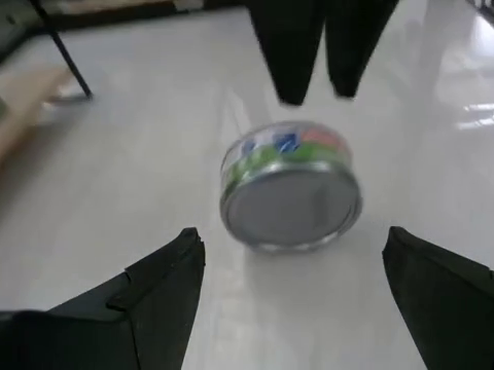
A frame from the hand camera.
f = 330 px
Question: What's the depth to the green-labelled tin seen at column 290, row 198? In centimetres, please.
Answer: 18.6 cm

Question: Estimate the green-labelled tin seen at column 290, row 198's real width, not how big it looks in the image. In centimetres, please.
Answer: 7.5 cm

